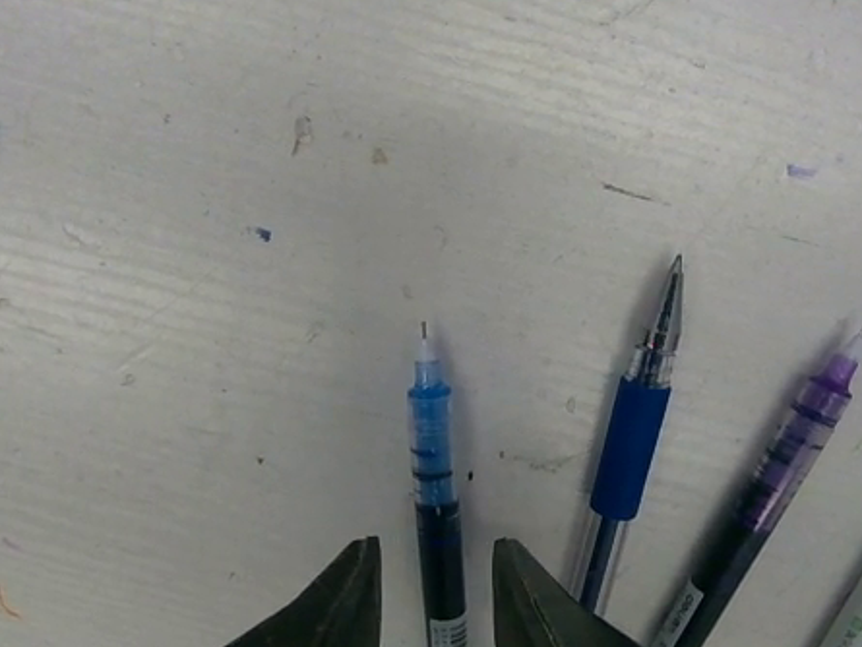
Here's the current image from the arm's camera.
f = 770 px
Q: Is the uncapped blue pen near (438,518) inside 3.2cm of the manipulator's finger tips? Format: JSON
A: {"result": true}
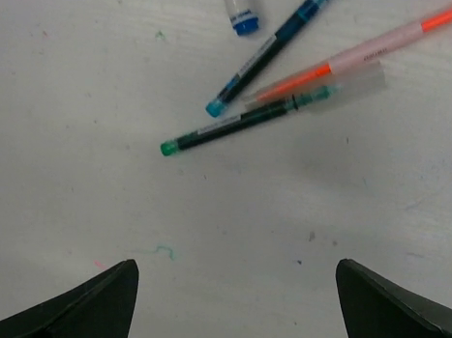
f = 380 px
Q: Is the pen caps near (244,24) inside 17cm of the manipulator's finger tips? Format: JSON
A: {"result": true}
